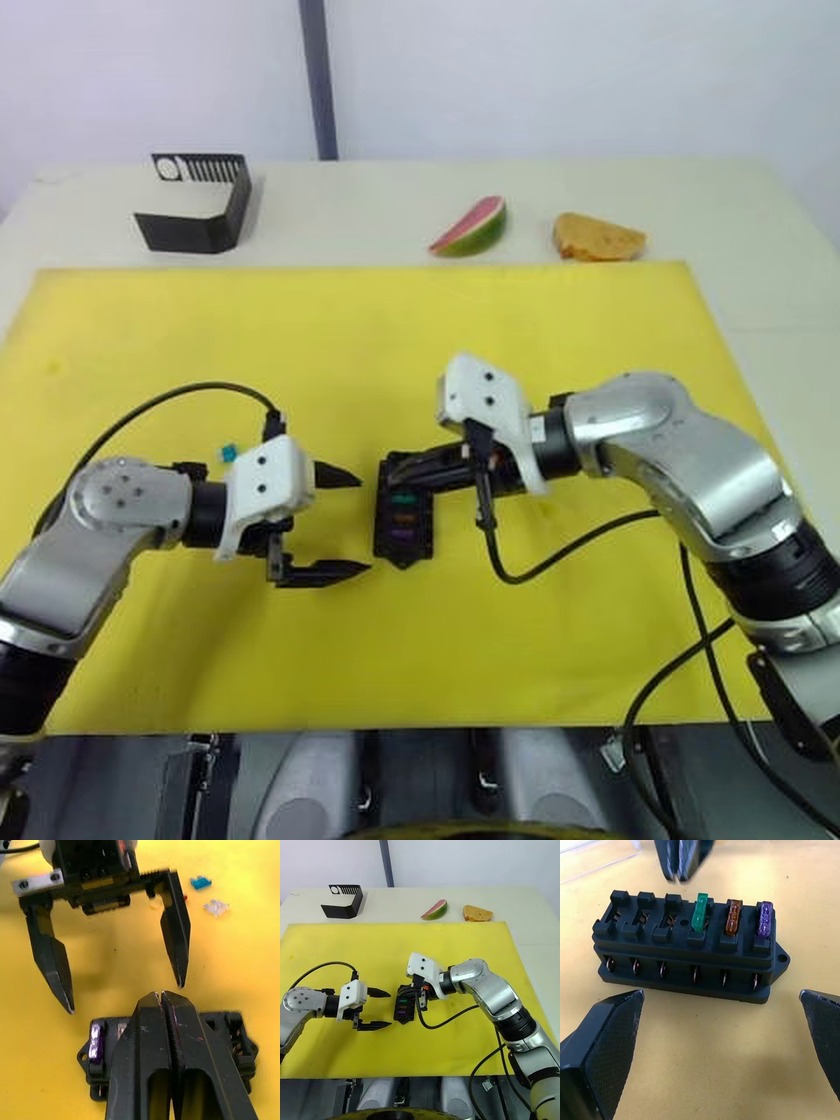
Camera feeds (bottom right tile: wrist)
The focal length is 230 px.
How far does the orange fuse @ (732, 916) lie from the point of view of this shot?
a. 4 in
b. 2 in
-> a. 4 in
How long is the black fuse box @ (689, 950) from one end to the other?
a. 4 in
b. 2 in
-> a. 4 in
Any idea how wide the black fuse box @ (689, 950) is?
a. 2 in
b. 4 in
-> a. 2 in
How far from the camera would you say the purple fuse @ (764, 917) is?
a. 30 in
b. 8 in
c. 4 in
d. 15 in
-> c. 4 in
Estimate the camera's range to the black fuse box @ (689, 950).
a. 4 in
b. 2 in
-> a. 4 in
